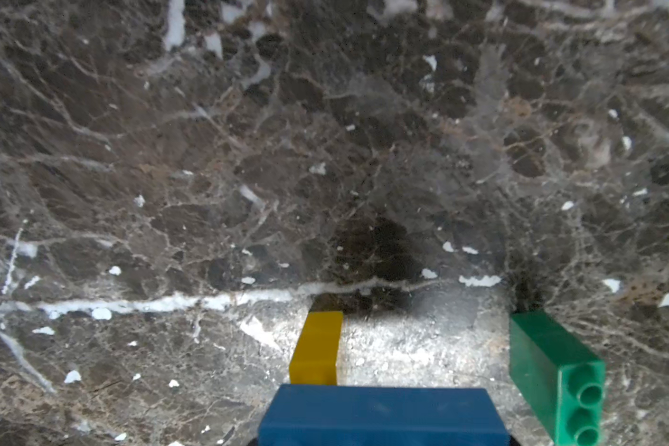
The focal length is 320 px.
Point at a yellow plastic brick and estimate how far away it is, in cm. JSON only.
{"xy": [314, 361], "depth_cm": 11.2}
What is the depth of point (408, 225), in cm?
13.0
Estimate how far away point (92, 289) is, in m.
0.135
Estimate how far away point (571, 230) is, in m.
0.132
